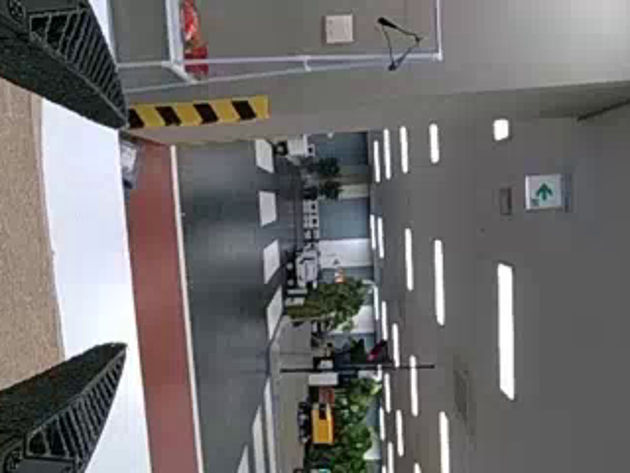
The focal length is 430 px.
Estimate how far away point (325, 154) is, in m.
9.763
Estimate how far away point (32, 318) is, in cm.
36.4
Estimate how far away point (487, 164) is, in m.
4.330
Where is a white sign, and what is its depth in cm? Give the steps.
Position in the image: (542, 186)
Endpoints: (526, 192), (564, 192)
Size in the image = 564 - 526 = 38 px
Physical size ~ 24.5 cm
Depth = focal length * physical size / size in the image = 430 * 24.5 / 38 = 277.2 cm
